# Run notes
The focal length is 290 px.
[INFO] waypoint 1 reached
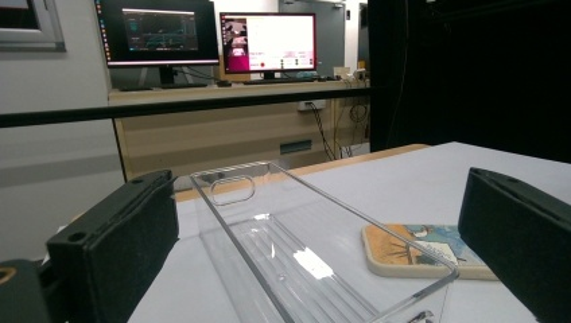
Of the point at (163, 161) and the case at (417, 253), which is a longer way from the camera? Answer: Farther: the point at (163, 161)
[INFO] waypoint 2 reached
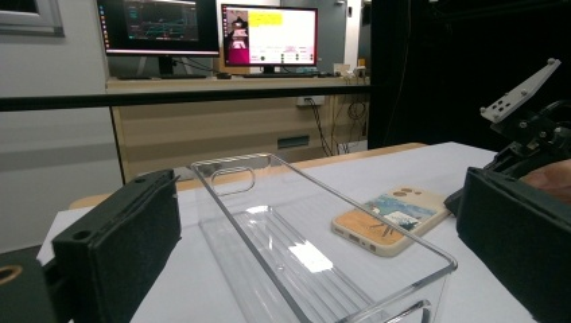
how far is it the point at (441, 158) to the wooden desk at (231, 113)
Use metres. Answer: It's about 1.14m.
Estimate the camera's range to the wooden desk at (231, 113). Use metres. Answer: It's about 1.53m away.
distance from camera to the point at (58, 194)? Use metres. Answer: Close to 1.22m.
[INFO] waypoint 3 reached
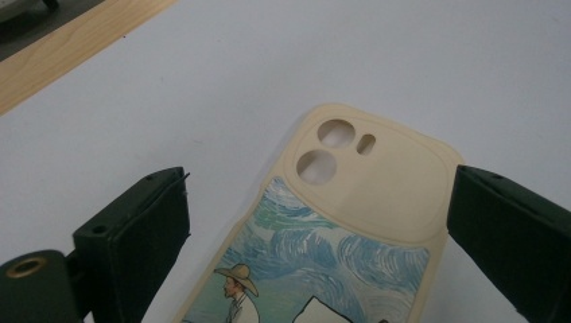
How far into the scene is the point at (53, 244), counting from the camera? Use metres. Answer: Close to 0.14m.
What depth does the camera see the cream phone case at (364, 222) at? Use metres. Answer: Roughly 0.12m from the viewpoint.
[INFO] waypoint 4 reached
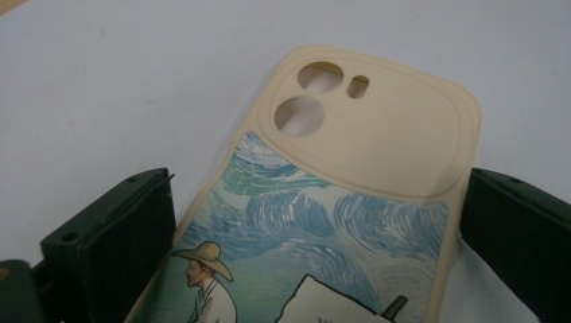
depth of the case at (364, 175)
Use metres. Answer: The case at (364, 175) sits about 0.10m away.
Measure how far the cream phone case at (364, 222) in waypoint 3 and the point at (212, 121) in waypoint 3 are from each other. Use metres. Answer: The distance is about 0.10m.
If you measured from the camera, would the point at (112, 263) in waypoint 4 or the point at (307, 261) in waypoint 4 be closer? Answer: The point at (112, 263) in waypoint 4 is nearer the lens.
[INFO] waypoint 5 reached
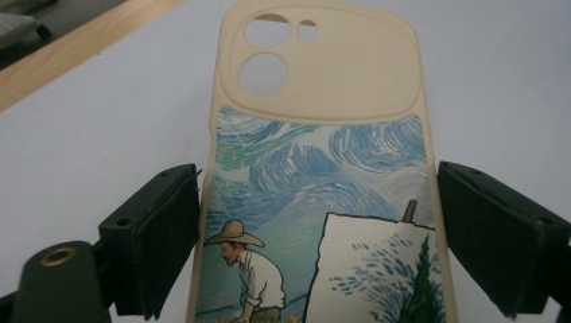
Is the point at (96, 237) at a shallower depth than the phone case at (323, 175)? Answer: no
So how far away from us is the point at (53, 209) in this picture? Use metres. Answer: It's about 0.16m away.
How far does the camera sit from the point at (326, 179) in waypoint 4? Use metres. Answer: Close to 0.10m.
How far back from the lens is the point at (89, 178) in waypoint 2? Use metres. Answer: About 1.26m.
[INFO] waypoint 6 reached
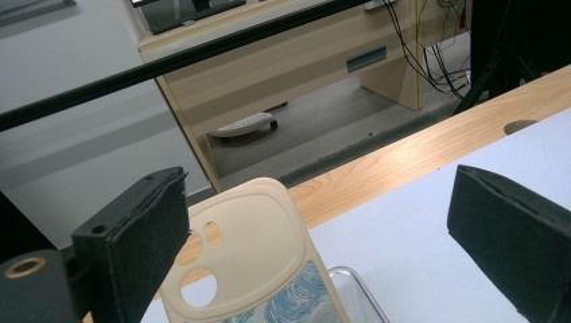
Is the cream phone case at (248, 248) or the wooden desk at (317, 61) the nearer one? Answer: The cream phone case.
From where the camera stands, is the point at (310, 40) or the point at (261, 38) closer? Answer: I'd say the point at (261, 38).
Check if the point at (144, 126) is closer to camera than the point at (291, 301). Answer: no
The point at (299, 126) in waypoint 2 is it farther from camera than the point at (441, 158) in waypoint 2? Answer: yes
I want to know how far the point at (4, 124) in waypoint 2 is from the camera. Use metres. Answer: Maybe 1.09m.
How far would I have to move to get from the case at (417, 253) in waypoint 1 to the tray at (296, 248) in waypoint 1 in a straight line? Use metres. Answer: Roughly 0.15m.
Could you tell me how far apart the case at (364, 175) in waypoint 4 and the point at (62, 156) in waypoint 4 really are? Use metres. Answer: Around 0.12m.
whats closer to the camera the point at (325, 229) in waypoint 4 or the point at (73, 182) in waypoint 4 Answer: The point at (325, 229) in waypoint 4, by the look of it.
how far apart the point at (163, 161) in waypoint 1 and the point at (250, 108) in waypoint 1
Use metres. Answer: Estimated: 0.51m.
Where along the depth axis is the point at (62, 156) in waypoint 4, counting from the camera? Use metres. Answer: Somewhere near 0.12m.
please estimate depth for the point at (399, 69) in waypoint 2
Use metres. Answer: 1.54m, roughly.
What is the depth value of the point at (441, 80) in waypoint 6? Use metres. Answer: I'd say 1.63m.
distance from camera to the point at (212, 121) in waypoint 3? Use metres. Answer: Somewhere near 0.17m.
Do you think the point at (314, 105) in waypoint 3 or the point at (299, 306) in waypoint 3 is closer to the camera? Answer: The point at (299, 306) in waypoint 3, it seems.
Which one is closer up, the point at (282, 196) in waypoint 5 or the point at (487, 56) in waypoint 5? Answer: I'd say the point at (282, 196) in waypoint 5.
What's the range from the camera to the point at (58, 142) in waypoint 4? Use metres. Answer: About 0.13m.
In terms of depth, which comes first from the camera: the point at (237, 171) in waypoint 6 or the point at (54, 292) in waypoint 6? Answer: Should be the point at (54, 292) in waypoint 6.
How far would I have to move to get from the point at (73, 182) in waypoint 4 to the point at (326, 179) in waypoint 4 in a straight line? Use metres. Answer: Roughly 0.10m.
